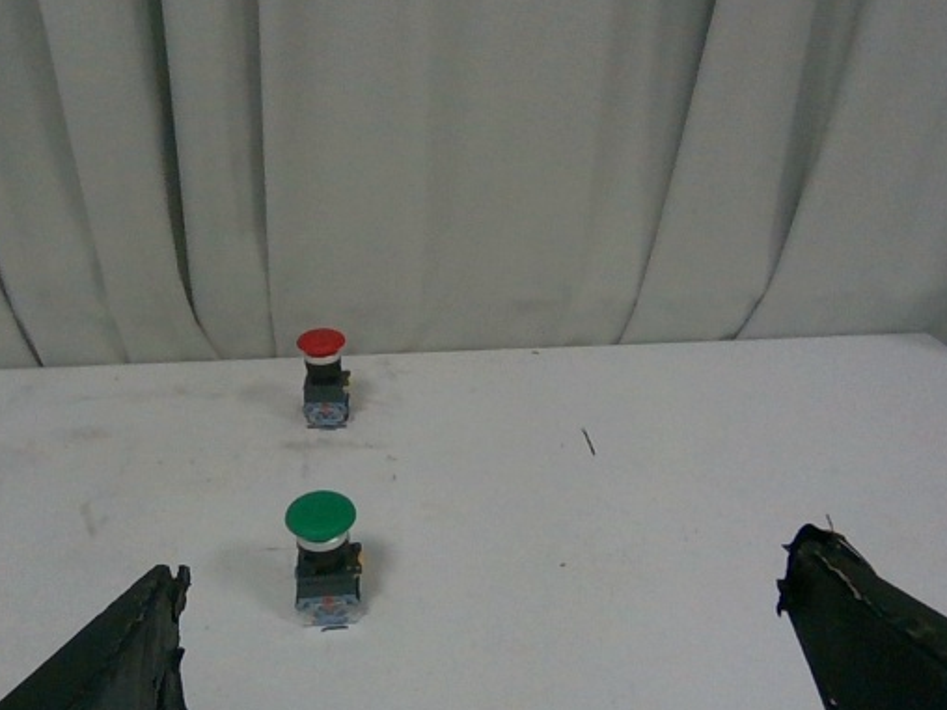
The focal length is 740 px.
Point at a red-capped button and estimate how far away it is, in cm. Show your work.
Pixel: (321, 341)
Edges: (297, 342), (345, 342)
Size in pixels = 345 − 297 = 48 px
Physical size ≈ 3.8 cm
Distance from the camera = focal length × physical size / size in pixels = 740 × 3.8 / 48 = 58.6 cm
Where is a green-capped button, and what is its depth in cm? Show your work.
Pixel: (321, 515)
Edges: (286, 516), (355, 516)
Size in pixels = 355 − 286 = 69 px
Physical size ≈ 3.7 cm
Distance from the camera = focal length × physical size / size in pixels = 740 × 3.7 / 69 = 39.7 cm
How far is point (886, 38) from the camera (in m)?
0.542
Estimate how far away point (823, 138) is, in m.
0.588
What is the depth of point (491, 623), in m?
0.429
